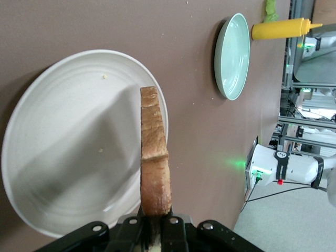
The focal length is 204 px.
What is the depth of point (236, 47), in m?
0.530
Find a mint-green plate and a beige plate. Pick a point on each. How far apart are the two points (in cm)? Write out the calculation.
Mint-green plate: at (234, 55), depth ≈ 52.6 cm
Beige plate: at (63, 158), depth ≈ 20.0 cm
Gap in the image plane ≈ 34.9 cm
Depth gap = 52.6 − 20.0 = 32.6 cm
Straight-line distance = √(gap in the image plane² + depth gap²) = √(34.9² + 32.6²) = 47.8 cm
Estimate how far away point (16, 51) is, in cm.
16.4
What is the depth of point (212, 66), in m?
0.458
